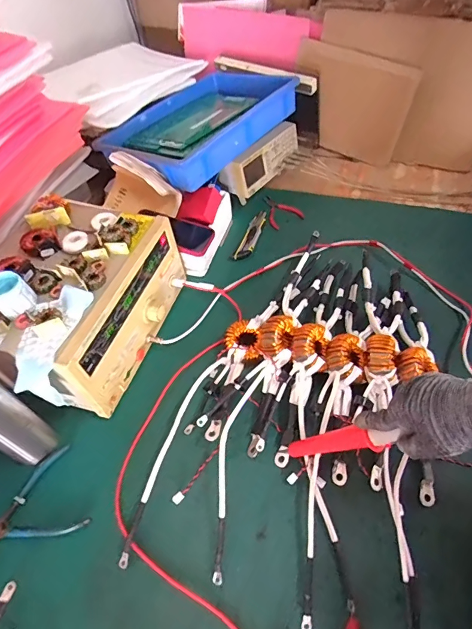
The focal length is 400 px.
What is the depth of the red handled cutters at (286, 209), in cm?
96.2
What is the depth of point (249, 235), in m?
0.891
